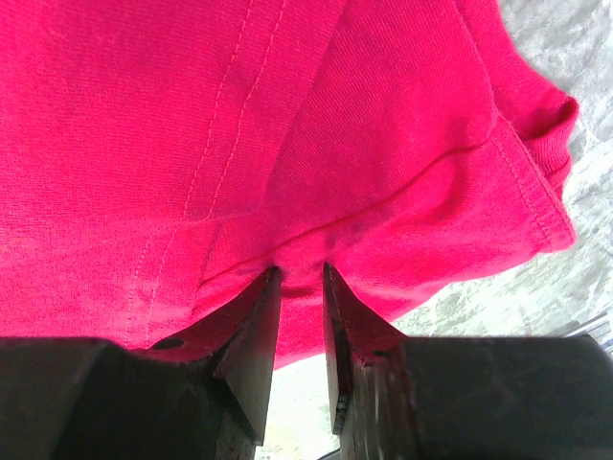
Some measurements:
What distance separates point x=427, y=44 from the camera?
approximately 3.9 inches
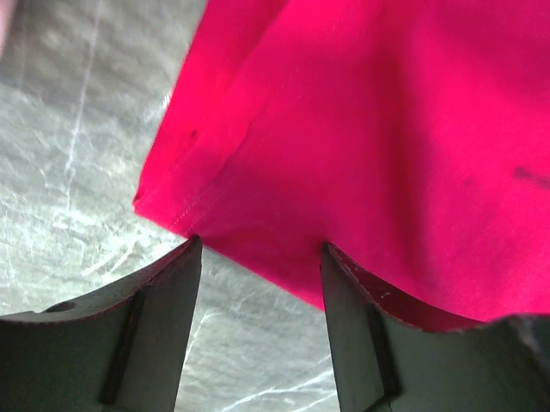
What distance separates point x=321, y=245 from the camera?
approximately 5.9 inches
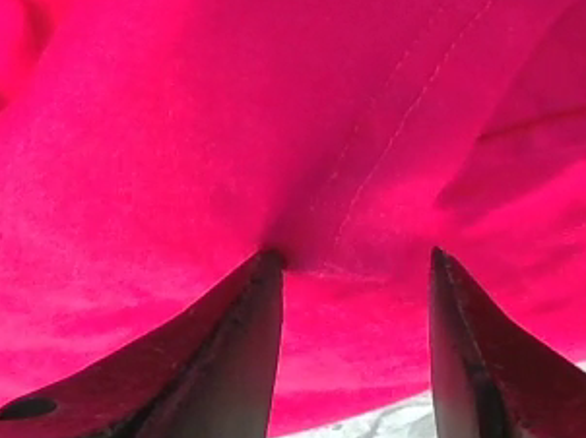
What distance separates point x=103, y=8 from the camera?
approximately 4.8 inches
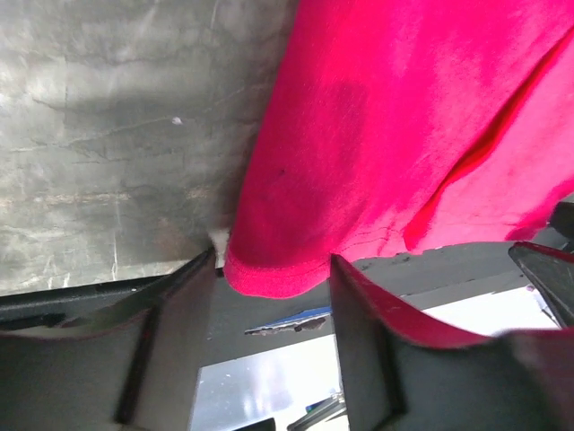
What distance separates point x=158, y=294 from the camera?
approximately 3.8 inches
